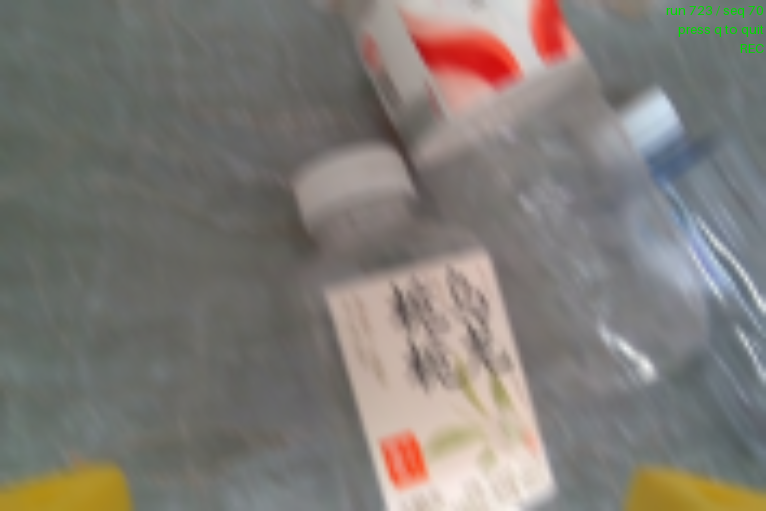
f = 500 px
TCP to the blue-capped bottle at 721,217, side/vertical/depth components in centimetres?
17.1 centimeters right, then 0.5 centimeters up, then 17.6 centimeters forward
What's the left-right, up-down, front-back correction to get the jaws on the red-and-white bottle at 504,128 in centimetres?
4.1 centimeters right, then 5.3 centimeters up, then 10.5 centimeters forward
